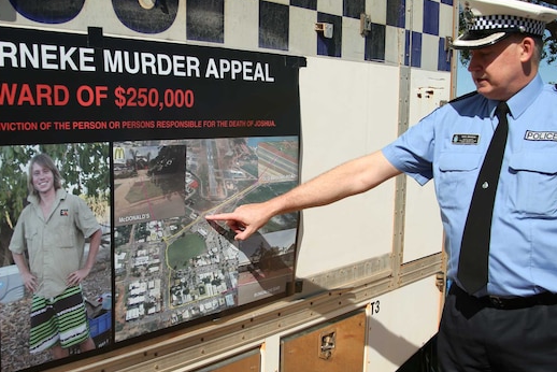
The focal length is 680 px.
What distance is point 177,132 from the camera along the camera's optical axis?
7.03 ft

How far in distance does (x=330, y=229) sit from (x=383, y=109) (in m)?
0.68

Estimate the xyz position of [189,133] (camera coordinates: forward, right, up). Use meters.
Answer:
(2.19, -0.29, 0.17)

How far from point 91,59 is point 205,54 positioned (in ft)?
1.53

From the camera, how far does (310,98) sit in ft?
8.86

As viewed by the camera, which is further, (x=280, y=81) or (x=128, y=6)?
(x=280, y=81)

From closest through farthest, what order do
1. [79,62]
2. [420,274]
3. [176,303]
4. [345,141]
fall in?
1. [79,62]
2. [176,303]
3. [345,141]
4. [420,274]

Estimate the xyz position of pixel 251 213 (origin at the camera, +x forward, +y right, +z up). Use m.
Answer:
(2.35, -0.10, -0.09)

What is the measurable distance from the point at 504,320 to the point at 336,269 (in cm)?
86

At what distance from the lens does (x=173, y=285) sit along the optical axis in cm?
217

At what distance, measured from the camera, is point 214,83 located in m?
2.26

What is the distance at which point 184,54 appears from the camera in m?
2.16

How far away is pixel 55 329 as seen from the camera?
1.82 meters

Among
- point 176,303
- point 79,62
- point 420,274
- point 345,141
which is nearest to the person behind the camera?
point 79,62

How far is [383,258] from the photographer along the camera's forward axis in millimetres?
3317

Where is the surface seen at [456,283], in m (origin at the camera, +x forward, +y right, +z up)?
(2.41, 0.61, -0.34)

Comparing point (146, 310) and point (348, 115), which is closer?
point (146, 310)

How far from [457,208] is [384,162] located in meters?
0.36

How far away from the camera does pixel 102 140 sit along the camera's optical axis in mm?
1902

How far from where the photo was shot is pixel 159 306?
2125 millimetres

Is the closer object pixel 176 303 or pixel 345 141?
pixel 176 303

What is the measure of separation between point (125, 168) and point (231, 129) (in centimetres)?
49

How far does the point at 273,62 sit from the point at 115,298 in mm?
1045
